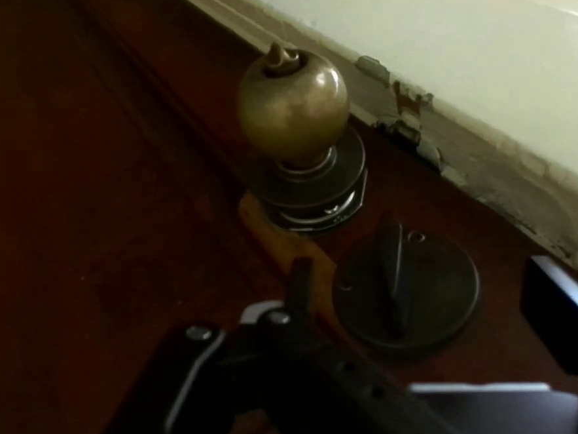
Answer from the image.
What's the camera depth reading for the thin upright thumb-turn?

roughly 184 millimetres

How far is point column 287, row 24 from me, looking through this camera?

roughly 353 millimetres

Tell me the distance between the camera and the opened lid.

I can't tell, because I don't see any opened lid.

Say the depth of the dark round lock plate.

roughly 196 millimetres

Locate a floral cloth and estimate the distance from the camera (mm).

I don't see a floral cloth.

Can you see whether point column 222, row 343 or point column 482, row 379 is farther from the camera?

point column 482, row 379

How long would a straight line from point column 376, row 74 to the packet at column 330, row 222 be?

I can't see the packet here.

